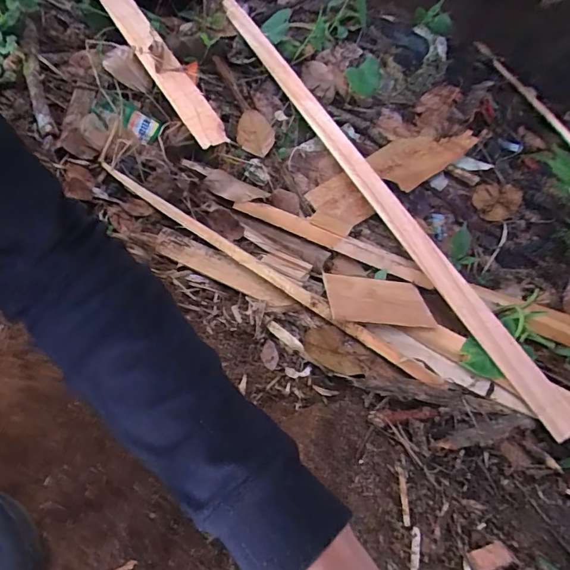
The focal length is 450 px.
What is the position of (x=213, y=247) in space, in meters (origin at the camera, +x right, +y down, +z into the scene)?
(-0.114, -0.059, 0.721)

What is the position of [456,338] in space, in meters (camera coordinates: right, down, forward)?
(0.241, 0.075, 0.634)

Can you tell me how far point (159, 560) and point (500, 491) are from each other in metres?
0.370

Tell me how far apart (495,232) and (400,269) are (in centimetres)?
23.3

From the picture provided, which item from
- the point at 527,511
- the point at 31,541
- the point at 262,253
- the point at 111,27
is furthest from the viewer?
the point at 111,27

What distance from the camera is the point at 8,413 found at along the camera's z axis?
461 millimetres

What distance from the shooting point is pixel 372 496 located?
46.3 cm

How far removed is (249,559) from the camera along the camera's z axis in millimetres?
209

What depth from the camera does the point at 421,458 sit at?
0.508m

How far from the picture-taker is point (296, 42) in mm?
949

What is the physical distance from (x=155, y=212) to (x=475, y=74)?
2.467 feet

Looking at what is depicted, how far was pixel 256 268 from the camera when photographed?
69.0 cm

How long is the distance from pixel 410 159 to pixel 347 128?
13.3 cm

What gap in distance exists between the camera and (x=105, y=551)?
0.398 m

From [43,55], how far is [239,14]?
0.426m

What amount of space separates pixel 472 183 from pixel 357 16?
0.443 m

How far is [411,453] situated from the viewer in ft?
1.672

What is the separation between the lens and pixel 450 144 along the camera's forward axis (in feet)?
2.791

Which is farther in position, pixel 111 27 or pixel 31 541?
pixel 111 27

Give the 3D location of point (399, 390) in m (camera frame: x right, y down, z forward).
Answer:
(0.140, 0.129, 0.553)

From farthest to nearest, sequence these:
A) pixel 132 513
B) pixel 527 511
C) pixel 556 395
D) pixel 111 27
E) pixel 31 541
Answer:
pixel 111 27
pixel 556 395
pixel 527 511
pixel 132 513
pixel 31 541

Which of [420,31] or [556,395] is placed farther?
[420,31]

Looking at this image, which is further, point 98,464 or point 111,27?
point 111,27
